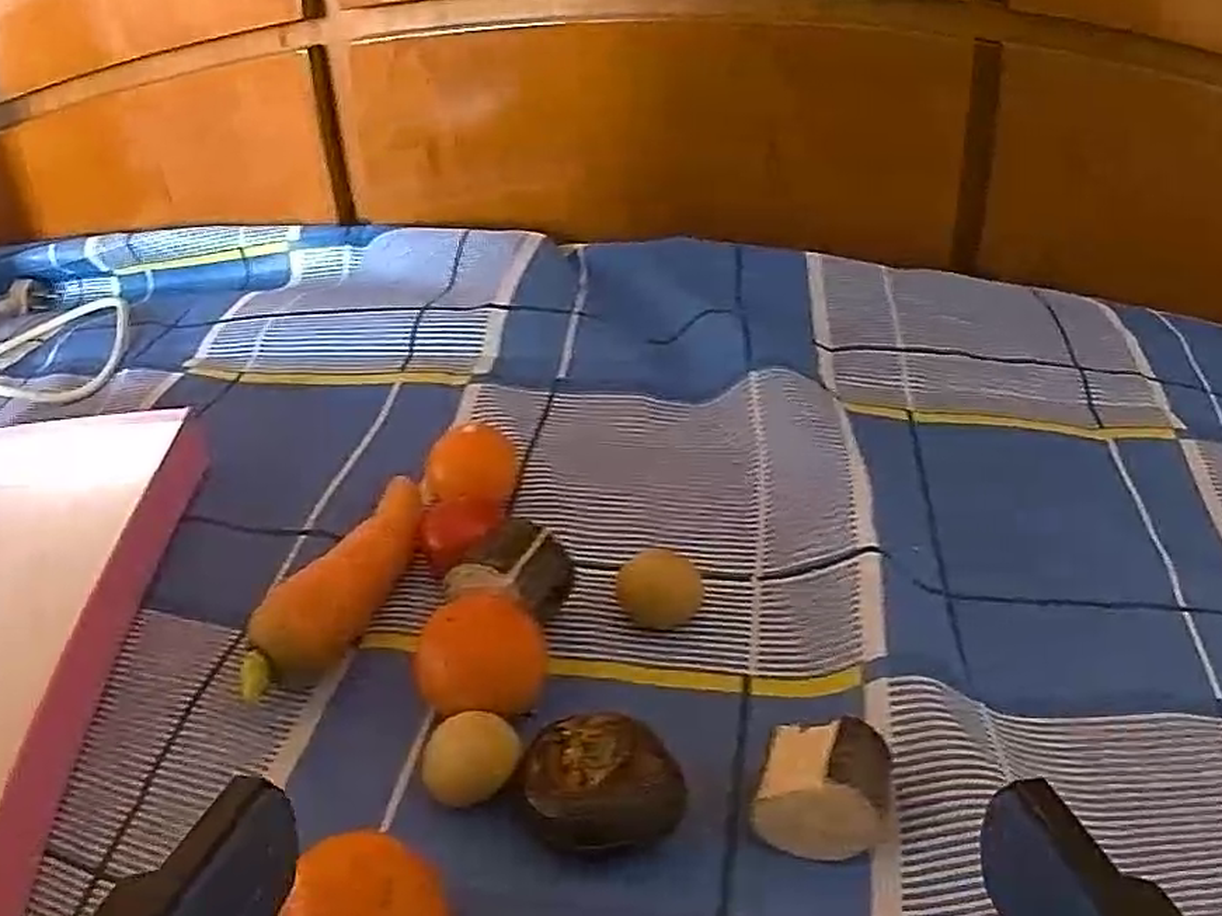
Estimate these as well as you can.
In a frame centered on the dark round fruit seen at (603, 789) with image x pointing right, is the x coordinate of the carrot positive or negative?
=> Negative
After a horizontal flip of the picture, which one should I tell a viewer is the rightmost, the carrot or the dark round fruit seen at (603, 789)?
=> The carrot
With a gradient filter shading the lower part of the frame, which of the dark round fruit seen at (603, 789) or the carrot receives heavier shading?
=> The dark round fruit
